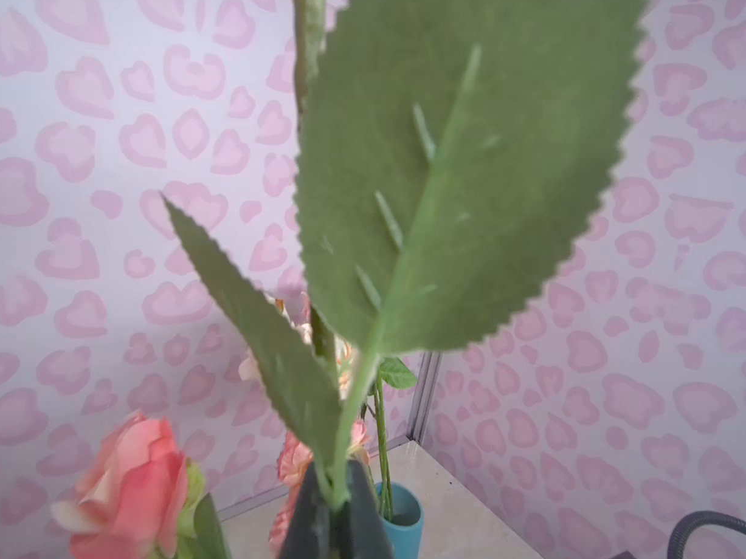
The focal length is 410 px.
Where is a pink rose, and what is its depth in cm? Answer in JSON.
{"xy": [126, 507], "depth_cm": 20.8}
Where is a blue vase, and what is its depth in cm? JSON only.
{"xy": [402, 530], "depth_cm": 48.5}
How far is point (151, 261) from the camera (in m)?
0.566
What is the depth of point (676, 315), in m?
0.642
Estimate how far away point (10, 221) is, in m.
0.463
